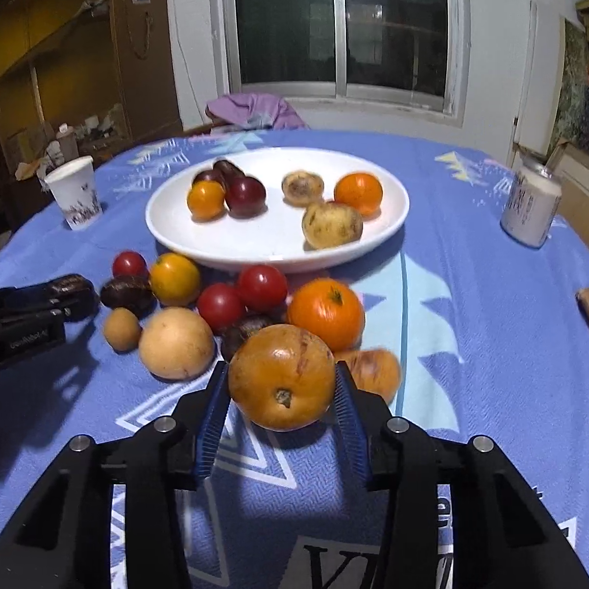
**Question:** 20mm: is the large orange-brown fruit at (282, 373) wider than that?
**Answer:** yes

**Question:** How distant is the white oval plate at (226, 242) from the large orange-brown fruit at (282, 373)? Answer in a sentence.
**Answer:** I get 174mm.

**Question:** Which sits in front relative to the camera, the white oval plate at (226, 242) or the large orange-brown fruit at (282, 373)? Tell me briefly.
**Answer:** The large orange-brown fruit, it seems.

